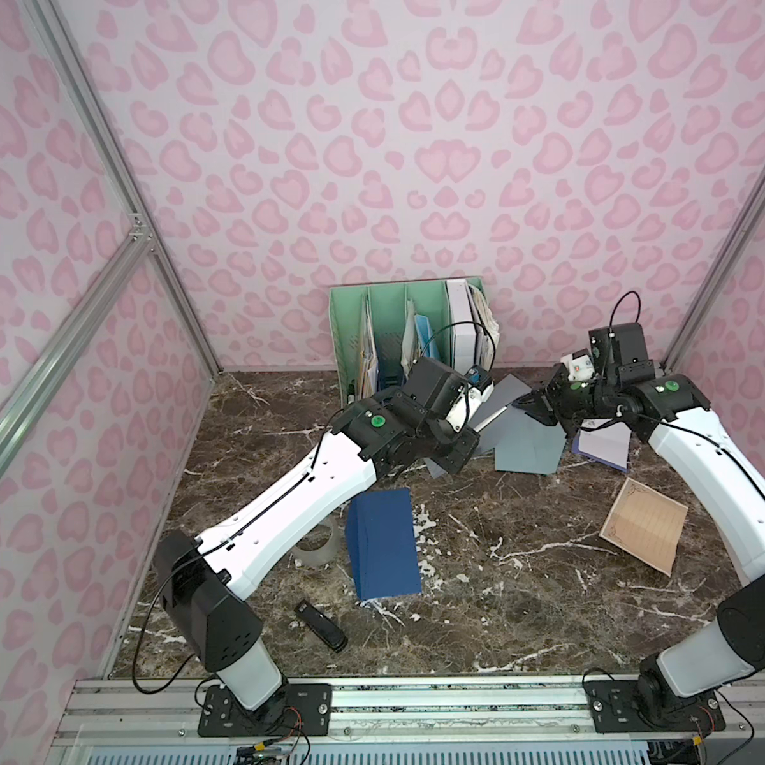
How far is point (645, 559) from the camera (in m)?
0.882
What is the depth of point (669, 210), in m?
0.958
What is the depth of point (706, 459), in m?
0.500
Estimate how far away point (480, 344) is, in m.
0.950
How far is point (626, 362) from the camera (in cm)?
60.5
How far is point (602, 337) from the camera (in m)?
0.624
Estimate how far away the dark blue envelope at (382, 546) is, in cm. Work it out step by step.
Edges: (349, 550), (414, 541)
True size ≈ 12.7 cm
Size in the image = sqrt((414 - 349)^2 + (550 - 541)^2) = 66 px
Focal length ≈ 480 px
Depth = focal length * true size / size in the image = 480 * 12.7 / 66 = 92.4 cm
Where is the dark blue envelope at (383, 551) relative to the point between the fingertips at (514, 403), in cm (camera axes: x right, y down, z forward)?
-22.7, 28.3, 13.0
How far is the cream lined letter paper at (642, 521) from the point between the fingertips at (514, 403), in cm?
40.8
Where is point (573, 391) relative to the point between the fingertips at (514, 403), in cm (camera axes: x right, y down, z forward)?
6.1, -1.7, -11.0
